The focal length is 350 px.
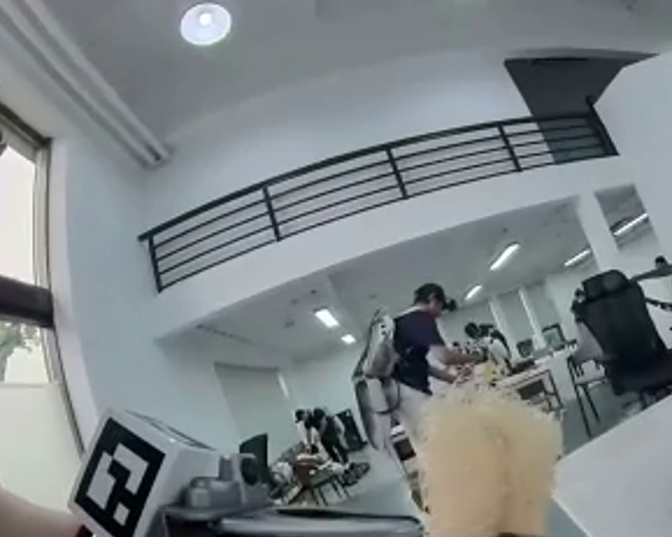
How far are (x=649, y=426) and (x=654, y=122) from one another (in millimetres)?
4416

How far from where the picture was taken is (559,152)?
3762 millimetres

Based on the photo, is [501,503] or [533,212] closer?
[501,503]

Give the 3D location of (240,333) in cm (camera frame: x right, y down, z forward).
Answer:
(-129.3, 82.6, 490.3)

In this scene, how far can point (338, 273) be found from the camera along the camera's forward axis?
161.27 inches

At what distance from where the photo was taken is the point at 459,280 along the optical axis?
4.749 m

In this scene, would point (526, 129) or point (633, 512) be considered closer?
point (633, 512)

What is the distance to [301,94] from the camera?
459.6 cm

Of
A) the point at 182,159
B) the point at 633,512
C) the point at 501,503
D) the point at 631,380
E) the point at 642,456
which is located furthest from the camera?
the point at 182,159

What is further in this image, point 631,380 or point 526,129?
point 526,129

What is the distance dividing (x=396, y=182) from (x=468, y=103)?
4.797ft

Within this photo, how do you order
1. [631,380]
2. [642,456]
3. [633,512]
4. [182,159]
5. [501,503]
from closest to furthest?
[501,503], [633,512], [642,456], [631,380], [182,159]

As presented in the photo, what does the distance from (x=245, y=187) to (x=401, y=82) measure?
89.10 inches

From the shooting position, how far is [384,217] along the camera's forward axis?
385.3 centimetres

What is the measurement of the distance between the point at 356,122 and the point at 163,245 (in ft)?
8.544

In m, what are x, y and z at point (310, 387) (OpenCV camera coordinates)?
(-0.445, 1.747, 5.290)

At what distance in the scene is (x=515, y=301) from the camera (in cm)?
463.2

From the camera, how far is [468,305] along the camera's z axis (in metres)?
4.879

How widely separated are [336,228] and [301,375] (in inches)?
99.70

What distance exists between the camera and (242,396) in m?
4.854

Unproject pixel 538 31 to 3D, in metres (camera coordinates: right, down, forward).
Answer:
(2.384, -3.425, 4.048)

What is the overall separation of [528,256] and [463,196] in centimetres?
149.5

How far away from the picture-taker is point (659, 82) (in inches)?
107.11
